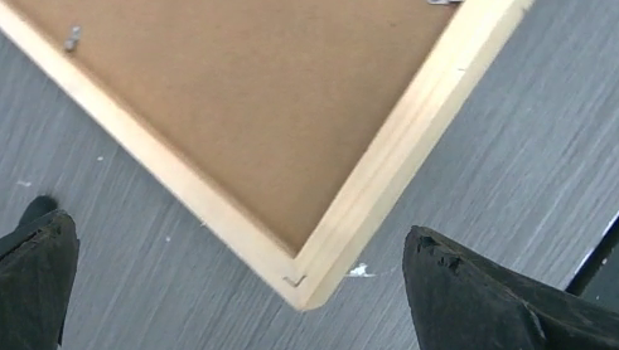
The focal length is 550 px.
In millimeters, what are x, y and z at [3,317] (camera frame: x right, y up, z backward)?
(-58, -27, -97)

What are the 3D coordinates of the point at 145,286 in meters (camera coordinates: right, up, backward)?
(-0.114, -0.077, -0.369)

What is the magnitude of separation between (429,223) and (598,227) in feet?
0.288

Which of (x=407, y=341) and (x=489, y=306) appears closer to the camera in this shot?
(x=489, y=306)

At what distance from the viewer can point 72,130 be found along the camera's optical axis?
365mm

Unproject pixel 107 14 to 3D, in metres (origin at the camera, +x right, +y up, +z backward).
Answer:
(-0.115, 0.092, -0.298)

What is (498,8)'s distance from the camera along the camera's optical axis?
0.192 metres

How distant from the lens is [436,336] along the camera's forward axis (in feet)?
0.413

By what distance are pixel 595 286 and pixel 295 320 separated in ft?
0.564

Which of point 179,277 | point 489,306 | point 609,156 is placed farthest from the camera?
point 179,277

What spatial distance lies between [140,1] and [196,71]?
54 mm

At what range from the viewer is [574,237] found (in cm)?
31.5

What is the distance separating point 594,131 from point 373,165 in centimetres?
15.9

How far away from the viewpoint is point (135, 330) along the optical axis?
37.5 centimetres

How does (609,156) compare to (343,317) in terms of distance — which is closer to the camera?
(609,156)

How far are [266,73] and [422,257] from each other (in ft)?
0.491

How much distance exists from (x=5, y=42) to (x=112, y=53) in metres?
0.130

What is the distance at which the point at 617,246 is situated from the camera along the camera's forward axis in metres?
0.310

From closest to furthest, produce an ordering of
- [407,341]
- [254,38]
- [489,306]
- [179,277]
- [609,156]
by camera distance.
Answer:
[489,306]
[254,38]
[609,156]
[407,341]
[179,277]

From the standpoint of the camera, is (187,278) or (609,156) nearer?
(609,156)

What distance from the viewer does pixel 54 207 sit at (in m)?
0.373

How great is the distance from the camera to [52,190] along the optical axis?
37.4 cm

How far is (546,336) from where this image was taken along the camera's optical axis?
0.083 m
